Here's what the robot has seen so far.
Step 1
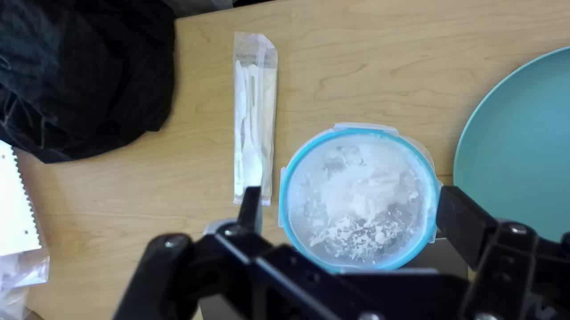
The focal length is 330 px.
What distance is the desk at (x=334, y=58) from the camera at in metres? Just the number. 0.373
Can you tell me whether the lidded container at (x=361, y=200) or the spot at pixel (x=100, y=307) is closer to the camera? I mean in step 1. lidded container at (x=361, y=200)
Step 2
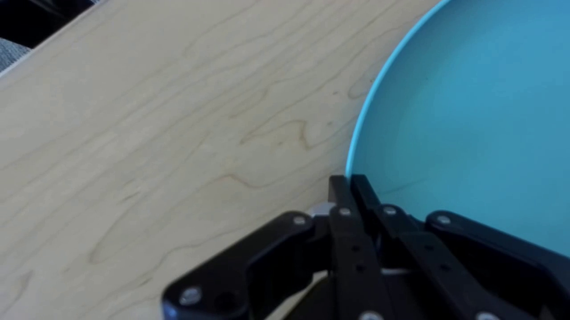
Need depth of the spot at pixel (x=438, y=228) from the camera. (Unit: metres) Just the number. 0.116
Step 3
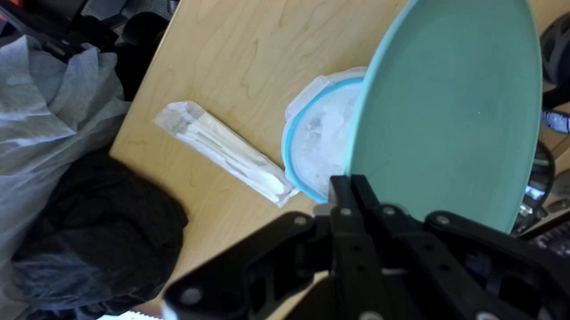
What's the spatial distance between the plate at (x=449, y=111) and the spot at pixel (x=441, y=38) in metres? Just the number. 0.043
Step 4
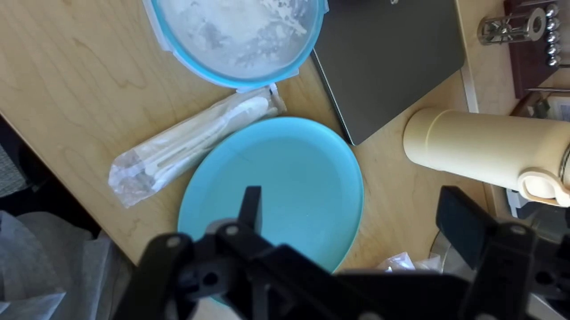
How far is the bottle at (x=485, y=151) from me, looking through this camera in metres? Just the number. 0.424
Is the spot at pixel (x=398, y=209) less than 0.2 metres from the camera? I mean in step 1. no
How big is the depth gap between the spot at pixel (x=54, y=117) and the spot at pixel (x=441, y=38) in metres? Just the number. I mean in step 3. 0.124
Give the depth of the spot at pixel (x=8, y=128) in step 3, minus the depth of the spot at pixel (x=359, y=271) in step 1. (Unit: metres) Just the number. -0.087
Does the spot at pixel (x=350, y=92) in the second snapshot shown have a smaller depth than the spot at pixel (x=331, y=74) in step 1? yes
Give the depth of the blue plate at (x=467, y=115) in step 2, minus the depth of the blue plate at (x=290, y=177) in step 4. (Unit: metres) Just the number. -0.251
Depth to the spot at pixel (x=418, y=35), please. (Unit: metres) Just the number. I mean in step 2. 0.167
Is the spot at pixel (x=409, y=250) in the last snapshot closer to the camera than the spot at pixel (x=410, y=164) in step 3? no
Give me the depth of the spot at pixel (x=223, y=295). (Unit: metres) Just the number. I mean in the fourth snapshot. 0.115
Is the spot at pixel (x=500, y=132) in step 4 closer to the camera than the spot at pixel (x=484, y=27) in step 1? no
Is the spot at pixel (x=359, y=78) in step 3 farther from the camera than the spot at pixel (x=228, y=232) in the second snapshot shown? yes
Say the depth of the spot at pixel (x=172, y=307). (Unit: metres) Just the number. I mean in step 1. 0.083
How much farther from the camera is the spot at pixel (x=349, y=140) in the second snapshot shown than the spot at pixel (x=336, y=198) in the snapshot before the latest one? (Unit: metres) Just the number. 0.037
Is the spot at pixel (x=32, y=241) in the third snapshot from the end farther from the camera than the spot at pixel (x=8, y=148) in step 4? no
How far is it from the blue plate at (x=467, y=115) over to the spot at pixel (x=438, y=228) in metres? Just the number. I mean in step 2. 0.095
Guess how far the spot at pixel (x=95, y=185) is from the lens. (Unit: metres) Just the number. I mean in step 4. 0.328
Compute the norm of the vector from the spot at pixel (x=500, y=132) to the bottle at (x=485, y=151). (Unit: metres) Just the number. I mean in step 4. 0.028
